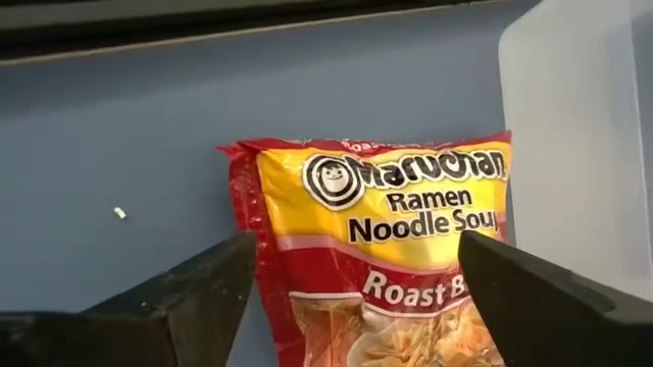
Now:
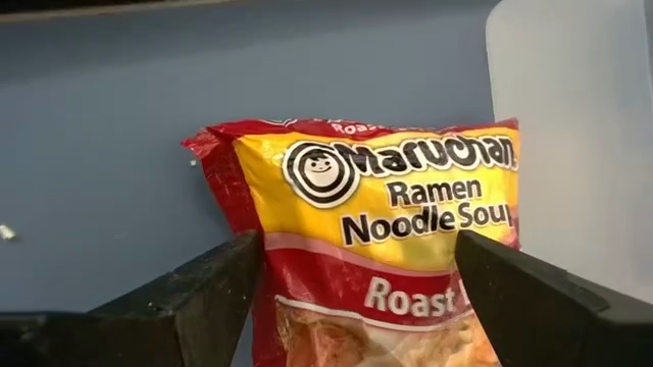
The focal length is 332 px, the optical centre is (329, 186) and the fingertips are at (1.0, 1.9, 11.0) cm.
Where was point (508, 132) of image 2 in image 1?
[500, 145]
